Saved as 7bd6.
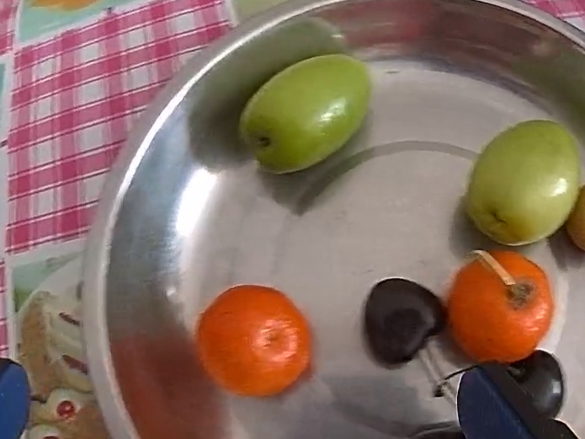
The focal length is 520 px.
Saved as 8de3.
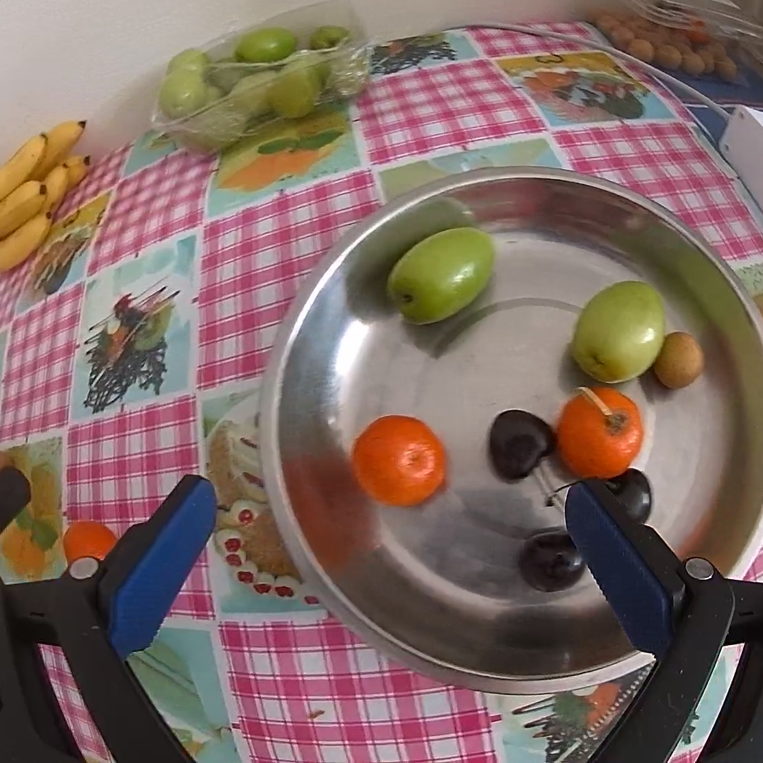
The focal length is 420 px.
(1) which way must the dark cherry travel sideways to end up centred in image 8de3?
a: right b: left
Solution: b
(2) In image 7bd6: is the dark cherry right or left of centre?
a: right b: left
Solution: a
